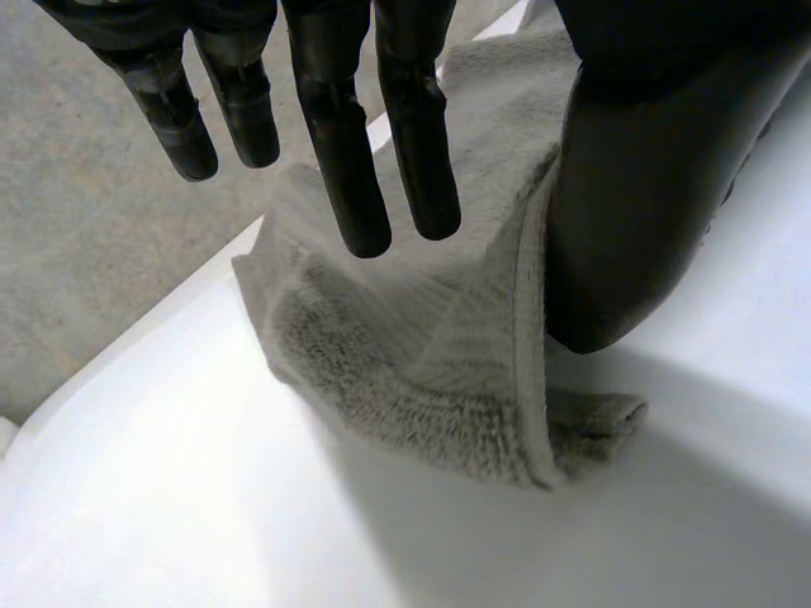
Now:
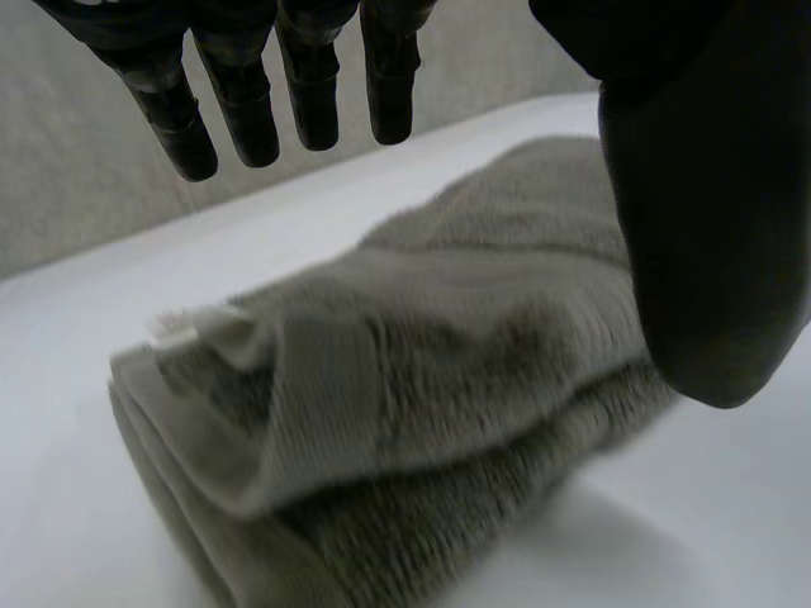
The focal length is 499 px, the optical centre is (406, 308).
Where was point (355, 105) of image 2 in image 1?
out of view
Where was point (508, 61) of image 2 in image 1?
out of view
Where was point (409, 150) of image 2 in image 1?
out of view
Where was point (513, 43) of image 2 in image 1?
out of view
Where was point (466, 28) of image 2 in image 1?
out of view
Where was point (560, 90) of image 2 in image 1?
out of view
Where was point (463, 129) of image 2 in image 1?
out of view
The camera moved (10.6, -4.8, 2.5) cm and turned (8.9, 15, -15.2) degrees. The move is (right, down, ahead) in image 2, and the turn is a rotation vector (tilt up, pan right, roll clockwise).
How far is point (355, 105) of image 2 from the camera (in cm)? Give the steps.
Match in image 1: out of view, so can't triangulate
Depth by eye ≈ 73.0 cm
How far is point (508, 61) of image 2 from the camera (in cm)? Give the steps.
Match in image 1: out of view, so can't triangulate
Depth by eye ≈ 87.1 cm
